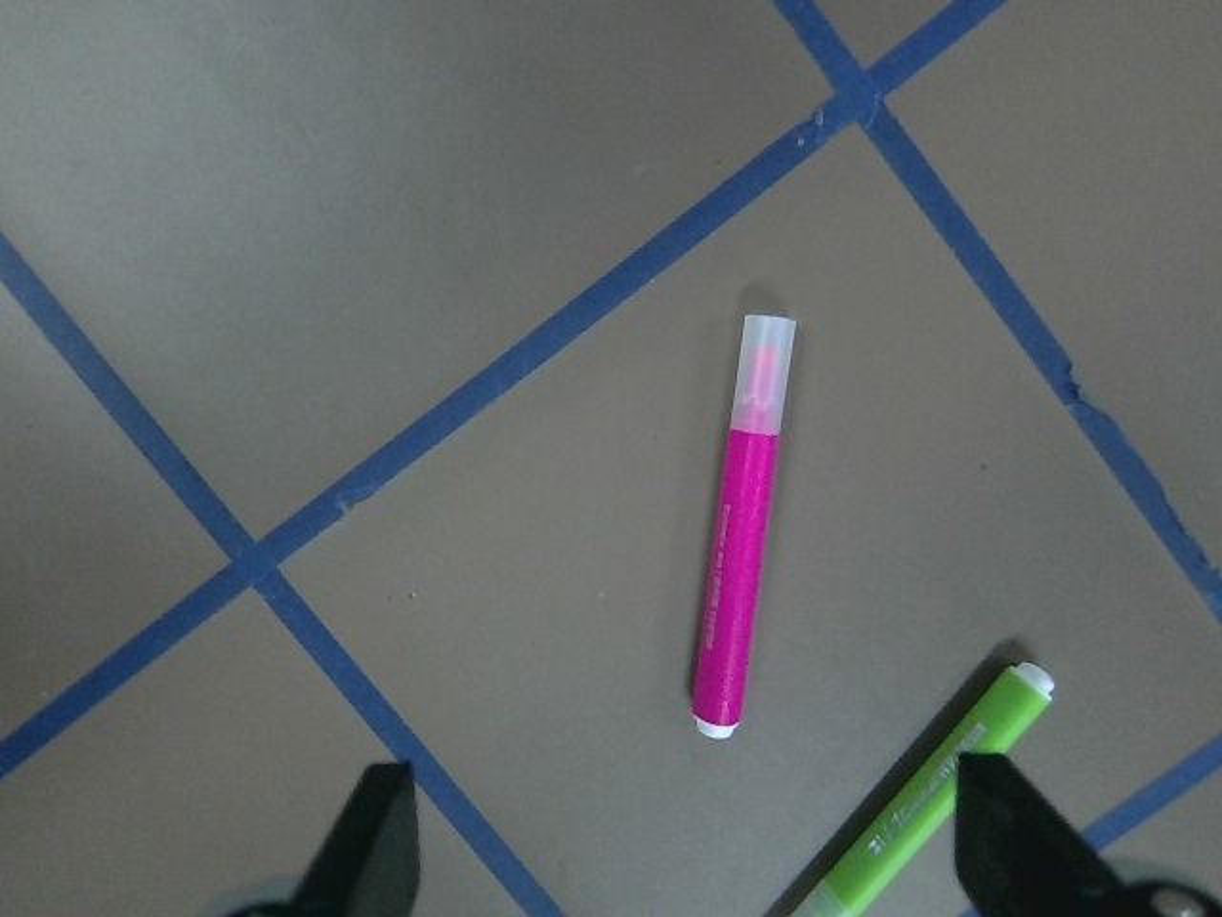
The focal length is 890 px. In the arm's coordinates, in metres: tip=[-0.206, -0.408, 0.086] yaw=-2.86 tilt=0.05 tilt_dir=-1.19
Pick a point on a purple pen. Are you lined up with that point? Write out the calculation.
Purple pen: pixel (739, 530)
Where the gripper would land: (657, 628)
Gap right in the picture: about 0.024 m
Gap up in the picture: about 0.030 m
Picture right, in the arm's axes = (cos(yaw), sin(yaw)) = (cos(-2.86), sin(-2.86)) = (-0.961, -0.278)
Picture up, in the arm's axes = (-sin(yaw), cos(yaw)) = (0.278, -0.961)
Move = gap right * picture right + gap up * picture up = 0.024 * (-0.961, -0.278) + 0.030 * (0.278, -0.961) = (-0.015, -0.036) m
New position = tip + move = (-0.206, -0.408) + (-0.015, -0.036) = (-0.221, -0.444) m
Length of the move = sqrt((-0.015)^2 + (-0.036)^2) = 0.039 m
Lined up (within 0.02 m)? 0.039 >= 0.02, so no
